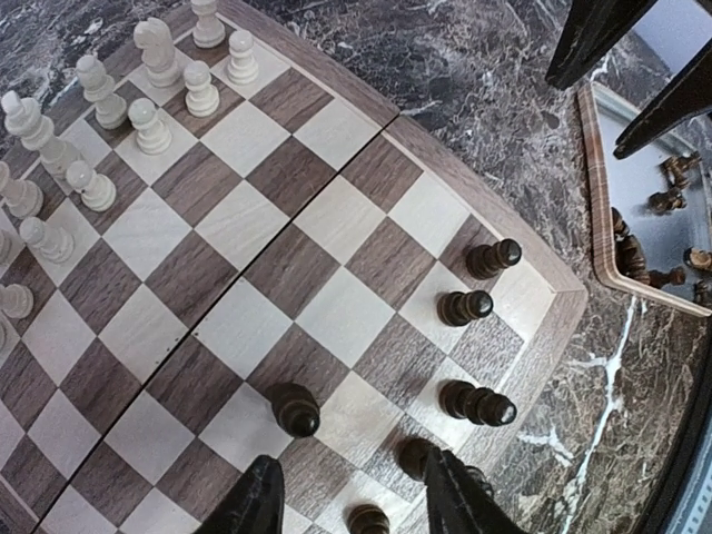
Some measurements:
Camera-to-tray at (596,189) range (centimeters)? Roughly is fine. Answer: about 22 centimetres
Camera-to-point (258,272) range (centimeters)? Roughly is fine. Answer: about 15 centimetres
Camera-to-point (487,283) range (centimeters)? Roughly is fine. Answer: about 17 centimetres
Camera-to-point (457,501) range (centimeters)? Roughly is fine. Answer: about 7 centimetres
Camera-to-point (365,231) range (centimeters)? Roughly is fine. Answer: about 16 centimetres
